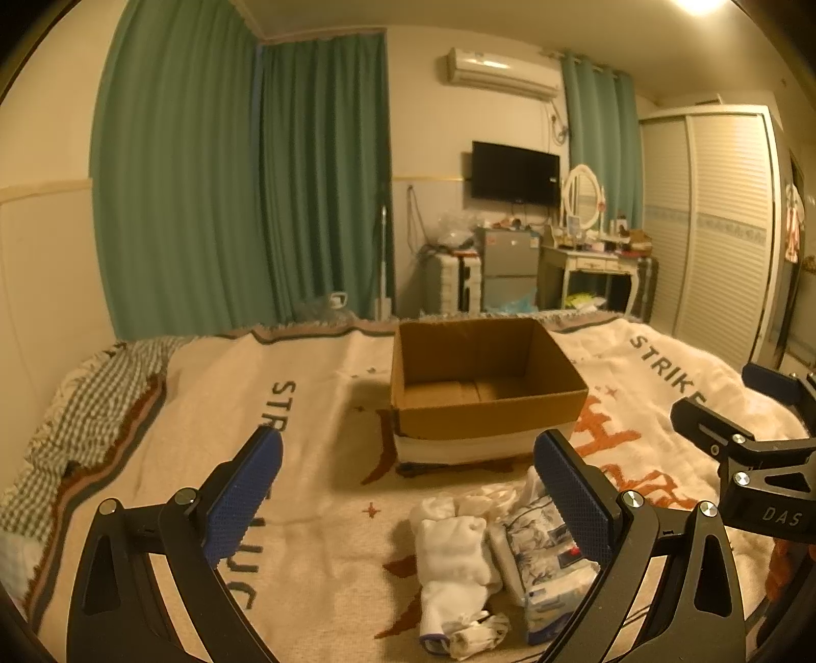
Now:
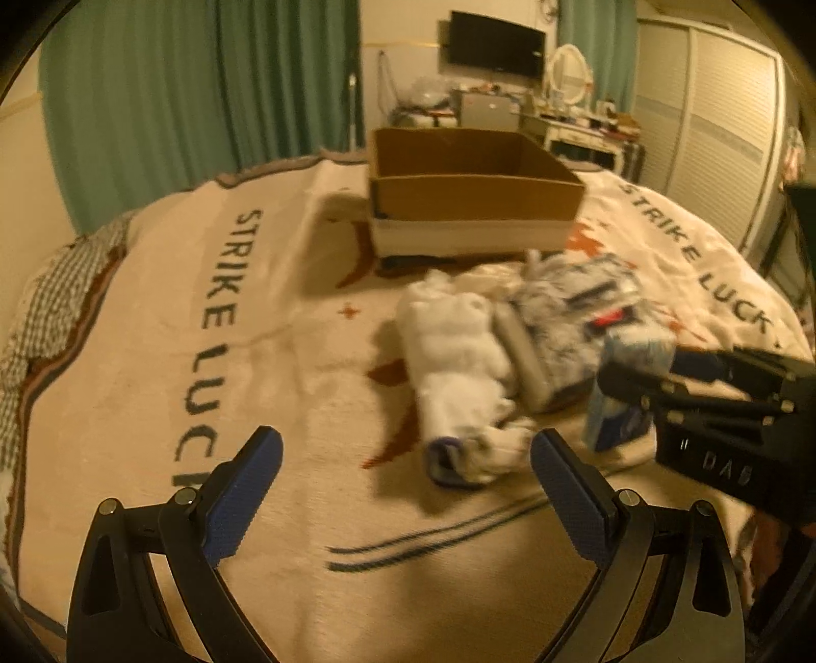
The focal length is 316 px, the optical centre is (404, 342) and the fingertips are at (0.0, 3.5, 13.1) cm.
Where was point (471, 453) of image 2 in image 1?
[453, 644]
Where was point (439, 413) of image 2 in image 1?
[433, 615]
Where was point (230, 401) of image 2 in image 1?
[266, 568]
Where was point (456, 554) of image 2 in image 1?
out of view
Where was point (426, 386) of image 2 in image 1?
[427, 591]
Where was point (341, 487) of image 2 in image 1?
[357, 650]
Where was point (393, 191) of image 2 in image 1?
[411, 416]
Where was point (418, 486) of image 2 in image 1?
[416, 653]
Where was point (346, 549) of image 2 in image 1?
out of view
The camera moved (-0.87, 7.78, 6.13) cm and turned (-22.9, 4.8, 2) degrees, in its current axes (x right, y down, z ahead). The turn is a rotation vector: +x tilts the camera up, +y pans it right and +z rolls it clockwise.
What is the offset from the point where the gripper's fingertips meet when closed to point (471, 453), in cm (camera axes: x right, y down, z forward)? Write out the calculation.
Match in image 1: (453, 644)
Lens distortion: too large to triangulate
Estimated depth ≈ 15.1 cm
Right of the camera ≈ 3.4 cm
Down from the camera ≈ 5.7 cm
From the fingertips = (right, down, depth) - fingertips = (3.4, 5.7, 15.1) - (0.0, 3.5, 13.1) = (3.4, 2.2, 2.0) cm
Would the fingertips close on that exact spot? no
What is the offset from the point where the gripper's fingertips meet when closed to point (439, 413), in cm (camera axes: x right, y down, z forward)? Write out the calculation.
Match in image 1: (433, 615)
Lens distortion: too large to triangulate
Estimated depth ≈ 16.5 cm
Right of the camera = (x - centre x) × depth / focal length = (439 - 404) × 16.5 / 316 = 1.8 cm
Down from the camera = (y - centre y) × depth / focal length = (413 - 342) × 16.5 / 316 = 3.7 cm
From the fingertips = (right, down, depth) - fingertips = (1.8, 3.7, 16.5) - (0.0, 3.5, 13.1) = (1.8, 0.2, 3.4) cm
Would the fingertips close on that exact spot? no
